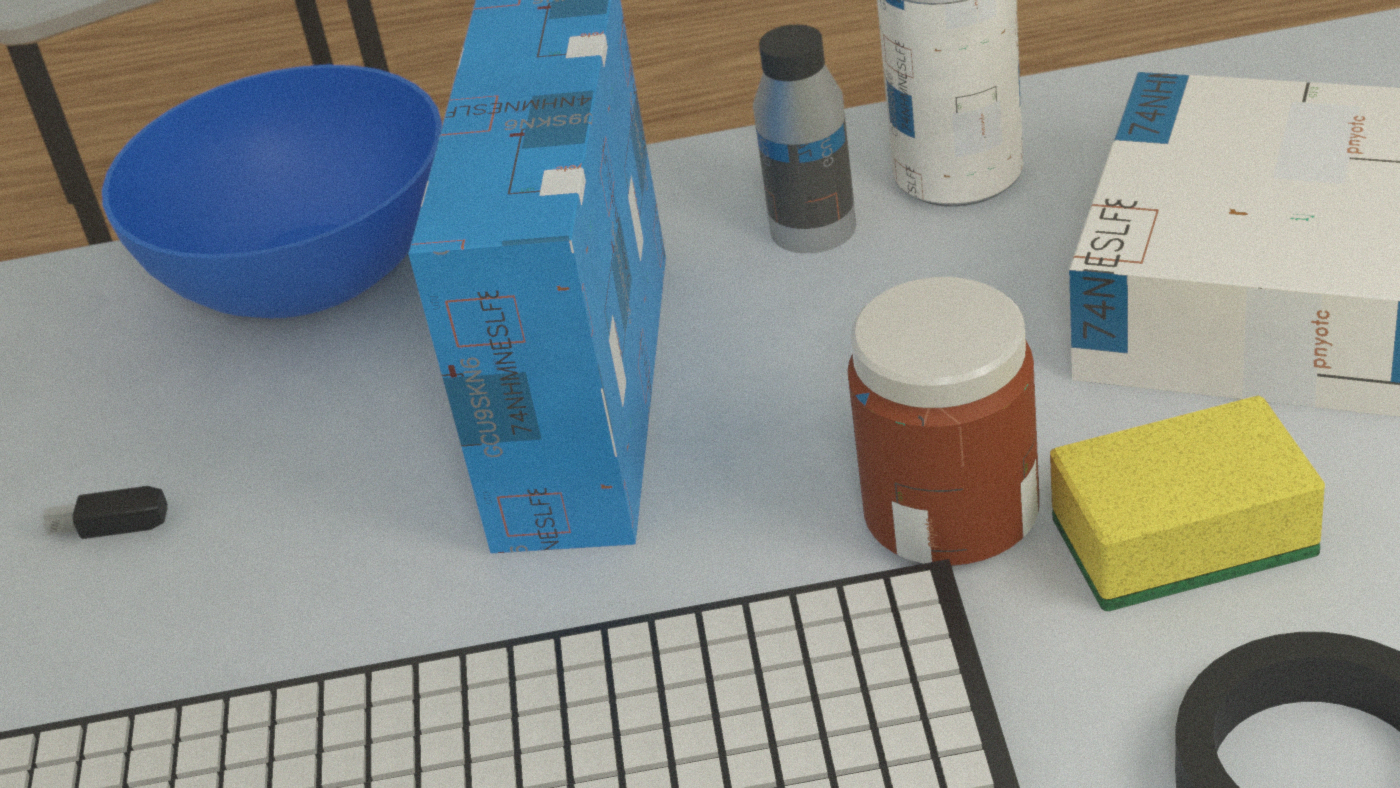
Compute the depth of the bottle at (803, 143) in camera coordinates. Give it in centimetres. ~99.9 centimetres.
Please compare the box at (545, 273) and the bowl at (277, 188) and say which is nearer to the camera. The box.
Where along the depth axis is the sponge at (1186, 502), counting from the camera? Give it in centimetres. ~81.4 centimetres.
